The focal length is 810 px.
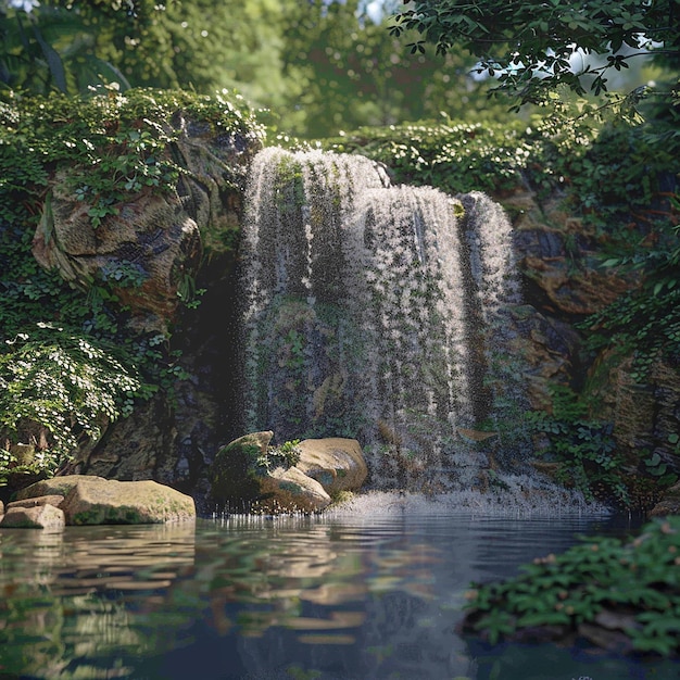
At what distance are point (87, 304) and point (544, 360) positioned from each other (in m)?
7.80

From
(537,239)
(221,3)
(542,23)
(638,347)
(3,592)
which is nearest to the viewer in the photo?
(3,592)

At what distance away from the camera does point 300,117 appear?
30781 mm

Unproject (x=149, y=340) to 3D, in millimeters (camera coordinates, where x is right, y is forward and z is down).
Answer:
(-3113, 13156, 9)

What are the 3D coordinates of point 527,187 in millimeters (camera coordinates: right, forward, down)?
(3645, 15672, -2968)

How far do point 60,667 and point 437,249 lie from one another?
38.5 feet

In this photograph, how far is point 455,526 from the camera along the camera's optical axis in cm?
845

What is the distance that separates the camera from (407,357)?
1375 cm

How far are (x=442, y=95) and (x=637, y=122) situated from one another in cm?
2002

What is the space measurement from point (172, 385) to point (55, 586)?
8.74 meters

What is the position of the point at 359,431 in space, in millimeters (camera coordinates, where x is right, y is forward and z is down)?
(314, 13320, 1517)

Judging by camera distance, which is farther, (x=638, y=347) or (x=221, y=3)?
(x=221, y=3)

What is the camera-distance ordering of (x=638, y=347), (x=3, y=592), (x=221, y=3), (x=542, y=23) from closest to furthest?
(x=3, y=592) → (x=542, y=23) → (x=638, y=347) → (x=221, y=3)

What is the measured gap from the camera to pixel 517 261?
14766mm

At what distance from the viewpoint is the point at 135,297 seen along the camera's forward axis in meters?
13.0

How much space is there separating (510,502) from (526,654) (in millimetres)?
8622

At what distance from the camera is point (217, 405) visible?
46.2 ft

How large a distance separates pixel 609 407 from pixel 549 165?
5.36 metres

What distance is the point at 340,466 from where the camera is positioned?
38.2 ft

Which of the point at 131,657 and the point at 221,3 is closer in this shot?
the point at 131,657

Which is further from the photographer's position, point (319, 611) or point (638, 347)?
point (638, 347)

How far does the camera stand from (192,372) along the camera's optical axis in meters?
14.1

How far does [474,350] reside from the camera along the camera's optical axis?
46.9 feet
